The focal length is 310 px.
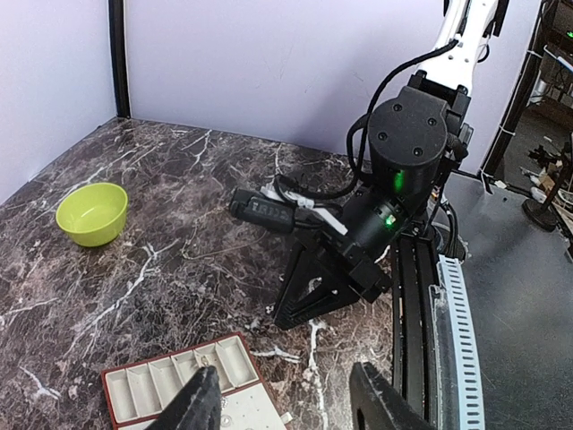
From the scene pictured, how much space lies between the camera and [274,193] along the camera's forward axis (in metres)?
0.240

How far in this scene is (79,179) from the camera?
0.510m

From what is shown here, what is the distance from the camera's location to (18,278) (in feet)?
1.066

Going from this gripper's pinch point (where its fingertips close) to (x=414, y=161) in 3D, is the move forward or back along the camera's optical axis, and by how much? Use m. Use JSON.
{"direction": "forward", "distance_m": 0.096}

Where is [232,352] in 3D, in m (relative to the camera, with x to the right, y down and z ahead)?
(-0.049, 0.142, 0.297)

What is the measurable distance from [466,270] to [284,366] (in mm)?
335

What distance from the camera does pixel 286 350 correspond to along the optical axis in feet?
1.048

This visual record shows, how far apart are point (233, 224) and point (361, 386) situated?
0.402 m

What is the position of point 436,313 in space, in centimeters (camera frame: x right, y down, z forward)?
(21.3, 13.2, 36.5)

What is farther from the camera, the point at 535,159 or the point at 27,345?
the point at 535,159

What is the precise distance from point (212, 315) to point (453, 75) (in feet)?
1.228

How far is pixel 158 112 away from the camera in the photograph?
80.2 cm

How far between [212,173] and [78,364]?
15.77 inches

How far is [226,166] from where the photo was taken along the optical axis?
1.927ft

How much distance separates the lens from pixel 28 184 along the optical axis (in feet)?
1.587

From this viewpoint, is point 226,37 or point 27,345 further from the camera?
point 226,37

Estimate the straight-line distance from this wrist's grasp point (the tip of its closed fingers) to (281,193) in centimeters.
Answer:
16.3

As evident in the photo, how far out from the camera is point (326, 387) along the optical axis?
28.9 centimetres

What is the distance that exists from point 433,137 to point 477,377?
0.310 meters

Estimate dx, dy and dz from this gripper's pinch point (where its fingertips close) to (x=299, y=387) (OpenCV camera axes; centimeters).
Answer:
(1.9, 12.5, 19.4)

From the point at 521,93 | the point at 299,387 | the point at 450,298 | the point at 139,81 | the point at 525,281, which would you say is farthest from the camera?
the point at 139,81

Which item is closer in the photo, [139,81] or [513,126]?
[513,126]

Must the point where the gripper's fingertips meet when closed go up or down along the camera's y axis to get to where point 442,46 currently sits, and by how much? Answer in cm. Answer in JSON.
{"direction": "up", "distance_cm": 23.8}

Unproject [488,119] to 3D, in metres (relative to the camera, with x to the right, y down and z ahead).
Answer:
(0.502, -0.232, 0.596)

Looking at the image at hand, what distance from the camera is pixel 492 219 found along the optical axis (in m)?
0.551

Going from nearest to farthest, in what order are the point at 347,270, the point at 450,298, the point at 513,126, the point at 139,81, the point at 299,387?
the point at 347,270, the point at 299,387, the point at 450,298, the point at 513,126, the point at 139,81

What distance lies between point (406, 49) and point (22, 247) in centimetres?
81.6
